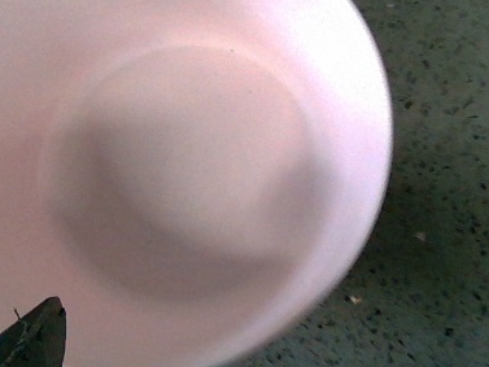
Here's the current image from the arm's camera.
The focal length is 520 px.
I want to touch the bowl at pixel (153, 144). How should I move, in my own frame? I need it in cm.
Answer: left 3.5; up 0.0; forward 7.8
